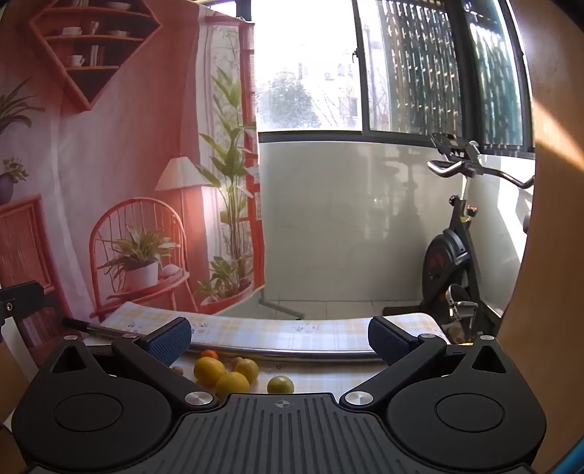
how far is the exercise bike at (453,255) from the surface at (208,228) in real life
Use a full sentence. Measured in 3D, the distance from the surface at (208,228) to the exercise bike at (453,255) is 1.12m.
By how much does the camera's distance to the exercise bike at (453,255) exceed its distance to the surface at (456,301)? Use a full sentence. The difference in camera distance, the exercise bike at (453,255) minus the surface at (456,301), is 0.29m.
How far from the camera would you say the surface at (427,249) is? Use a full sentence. The surface at (427,249) sits 1.39m from the camera.
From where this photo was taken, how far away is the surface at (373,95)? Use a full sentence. The surface at (373,95) is at a depth of 1.39m.
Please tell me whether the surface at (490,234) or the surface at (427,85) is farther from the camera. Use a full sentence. Depth comparison of the surface at (490,234) and the surface at (427,85): the farther is the surface at (427,85).
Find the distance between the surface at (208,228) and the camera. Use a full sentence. The range from the camera to the surface at (208,228) is 1.15m.
